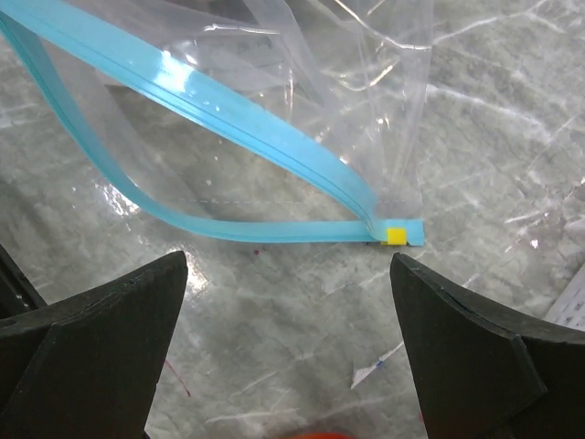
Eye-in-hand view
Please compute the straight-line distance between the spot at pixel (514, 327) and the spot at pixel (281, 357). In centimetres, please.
Close to 16.1 cm.
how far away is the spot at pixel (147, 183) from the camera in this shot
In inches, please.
8.5 in, roughly.
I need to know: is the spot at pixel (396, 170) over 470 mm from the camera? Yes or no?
No.
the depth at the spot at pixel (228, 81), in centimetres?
Close to 22.5 cm.
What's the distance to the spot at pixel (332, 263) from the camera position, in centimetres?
Somewhere near 21.9 cm.
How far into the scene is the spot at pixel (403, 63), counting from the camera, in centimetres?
Roughly 23.3 cm.
